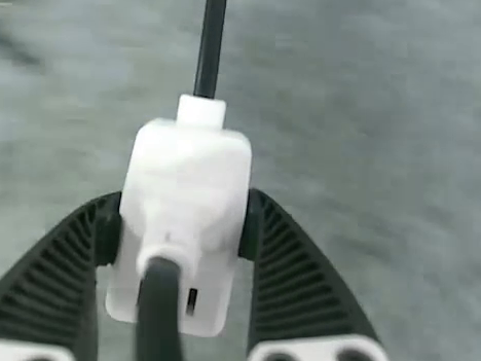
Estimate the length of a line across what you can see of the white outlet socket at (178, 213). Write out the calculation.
Actual span: about 3.2 cm
Opposite edges: (120, 203), (242, 224)
Apparent span = sqrt((242 - 120)^2 + (224 - 203)^2) = 124 px
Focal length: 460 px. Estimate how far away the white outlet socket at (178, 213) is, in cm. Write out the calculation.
Distance = focal length * actual span / apparent span = 460 * 3.2 / 124 = 11.9 cm
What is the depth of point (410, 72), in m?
0.211
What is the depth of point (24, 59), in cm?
20.6
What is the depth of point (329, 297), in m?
0.088
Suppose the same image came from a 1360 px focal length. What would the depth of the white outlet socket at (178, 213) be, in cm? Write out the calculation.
Distance = focal length * actual span / apparent span = 1360 * 3.2 / 124 = 35.1 cm
